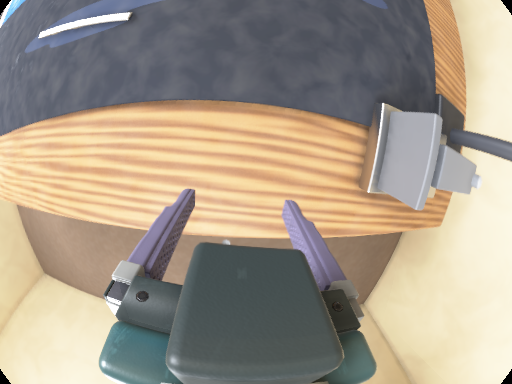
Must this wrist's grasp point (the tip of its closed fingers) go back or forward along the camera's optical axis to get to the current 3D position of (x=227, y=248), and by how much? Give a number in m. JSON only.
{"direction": "back", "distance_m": 0.121}

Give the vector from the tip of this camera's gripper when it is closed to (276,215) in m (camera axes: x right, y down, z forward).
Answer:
(0.045, 0.025, 0.110)

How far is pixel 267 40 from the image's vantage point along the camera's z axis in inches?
7.28

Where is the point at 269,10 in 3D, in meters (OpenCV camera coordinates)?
(0.018, -0.243, 0.167)

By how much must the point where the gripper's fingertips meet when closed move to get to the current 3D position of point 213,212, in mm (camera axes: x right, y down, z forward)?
(-47, 20, 98)

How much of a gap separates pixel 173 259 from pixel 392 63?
1398 millimetres

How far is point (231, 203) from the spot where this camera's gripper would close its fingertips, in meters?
0.098

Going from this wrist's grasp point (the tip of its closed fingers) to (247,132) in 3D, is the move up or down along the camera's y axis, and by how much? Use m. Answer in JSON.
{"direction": "up", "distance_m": 0.086}

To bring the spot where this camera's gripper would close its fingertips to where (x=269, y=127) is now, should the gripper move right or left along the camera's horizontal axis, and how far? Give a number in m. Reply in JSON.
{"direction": "right", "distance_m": 0.032}

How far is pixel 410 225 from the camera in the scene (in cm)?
33.0

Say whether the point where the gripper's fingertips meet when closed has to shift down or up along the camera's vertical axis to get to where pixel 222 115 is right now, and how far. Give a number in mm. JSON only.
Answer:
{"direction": "up", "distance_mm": 107}

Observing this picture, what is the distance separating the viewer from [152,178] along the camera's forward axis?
0.781 ft

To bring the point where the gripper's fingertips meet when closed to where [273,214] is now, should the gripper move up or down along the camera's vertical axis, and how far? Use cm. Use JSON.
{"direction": "down", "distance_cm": 2.4}

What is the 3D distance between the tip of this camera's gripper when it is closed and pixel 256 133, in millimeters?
109

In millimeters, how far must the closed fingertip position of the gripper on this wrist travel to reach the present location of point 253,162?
94

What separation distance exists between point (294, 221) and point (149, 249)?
10.0 cm

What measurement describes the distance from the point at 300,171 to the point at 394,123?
0.159 metres

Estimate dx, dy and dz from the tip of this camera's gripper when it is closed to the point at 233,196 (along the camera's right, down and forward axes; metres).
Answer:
(-0.017, -0.003, 0.092)

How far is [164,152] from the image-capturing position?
228mm

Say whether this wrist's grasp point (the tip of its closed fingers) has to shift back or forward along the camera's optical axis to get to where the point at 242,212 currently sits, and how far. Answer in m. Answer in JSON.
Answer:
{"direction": "forward", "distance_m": 0.102}
